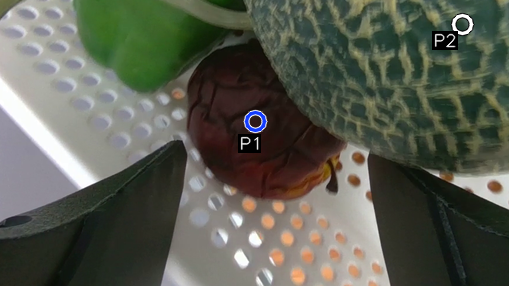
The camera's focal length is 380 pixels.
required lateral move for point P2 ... Right.
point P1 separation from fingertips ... 2.0 centimetres.
